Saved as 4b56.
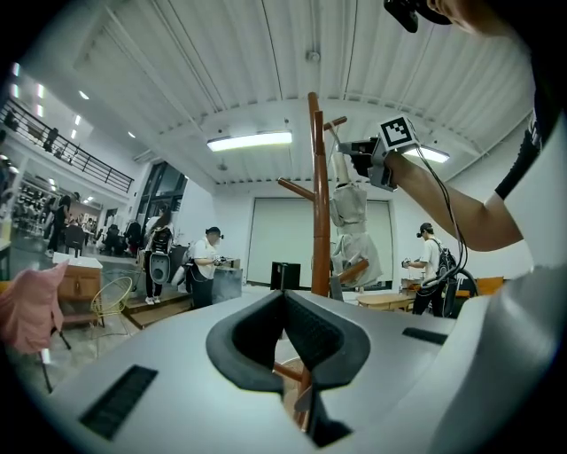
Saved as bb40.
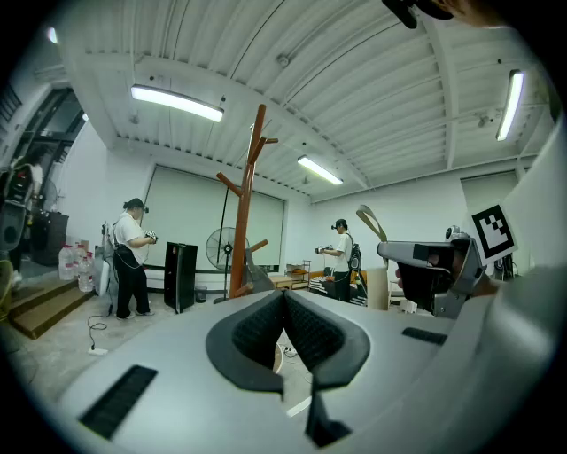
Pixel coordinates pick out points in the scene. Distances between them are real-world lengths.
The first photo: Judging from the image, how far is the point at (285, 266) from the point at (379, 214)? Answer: The distance from the point at (285, 266) to the point at (379, 214) is 3.02 metres.
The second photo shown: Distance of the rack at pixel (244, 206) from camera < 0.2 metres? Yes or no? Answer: No
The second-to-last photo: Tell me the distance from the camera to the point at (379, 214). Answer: The z-distance from the camera to the point at (379, 214) is 3.31 metres.
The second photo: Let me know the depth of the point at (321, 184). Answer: The depth at the point at (321, 184) is 4.08 metres.
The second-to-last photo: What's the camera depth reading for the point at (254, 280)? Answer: The depth of the point at (254, 280) is 3.54 metres.
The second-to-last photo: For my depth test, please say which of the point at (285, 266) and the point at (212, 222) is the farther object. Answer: Ranking the point at (285, 266) and the point at (212, 222) by depth, the farther comes out as the point at (212, 222).
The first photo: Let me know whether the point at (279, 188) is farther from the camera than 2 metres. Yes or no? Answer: Yes
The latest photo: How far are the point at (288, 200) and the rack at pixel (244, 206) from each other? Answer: Going straight from the point at (288, 200) to the rack at pixel (244, 206) covers 4.10 metres.
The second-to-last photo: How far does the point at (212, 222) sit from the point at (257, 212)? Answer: Between the point at (257, 212) and the point at (212, 222), the distance is 1.41 metres.
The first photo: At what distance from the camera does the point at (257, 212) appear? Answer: Measured from the camera, the point at (257, 212) is 3.83 metres away.
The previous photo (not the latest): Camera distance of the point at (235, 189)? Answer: The point at (235, 189) sits 3.83 metres from the camera.
